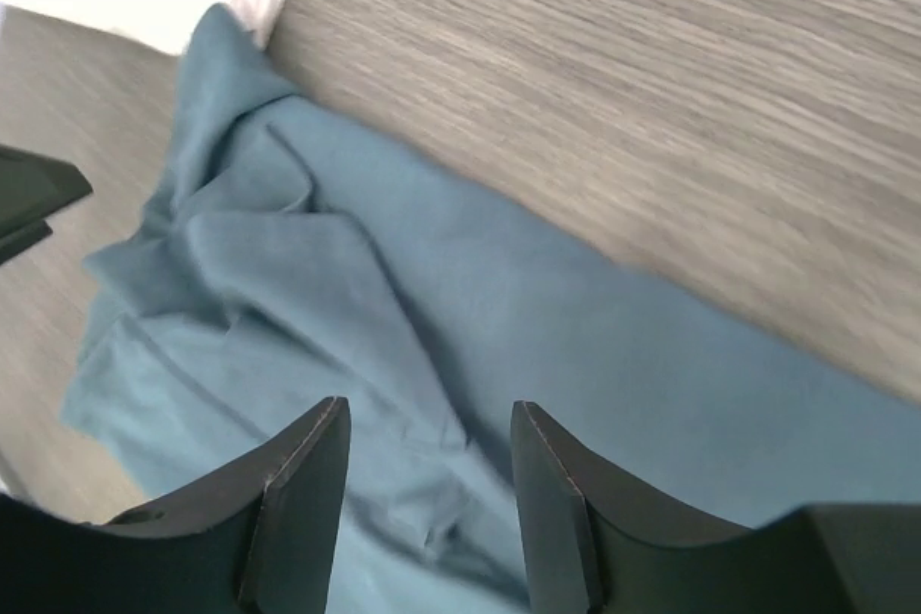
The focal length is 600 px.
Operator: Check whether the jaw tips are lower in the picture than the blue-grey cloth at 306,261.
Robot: Yes
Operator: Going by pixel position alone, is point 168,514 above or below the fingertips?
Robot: Below
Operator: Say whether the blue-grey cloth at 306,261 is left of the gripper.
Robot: Yes
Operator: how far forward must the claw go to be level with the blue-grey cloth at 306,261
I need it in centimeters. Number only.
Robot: 9.9
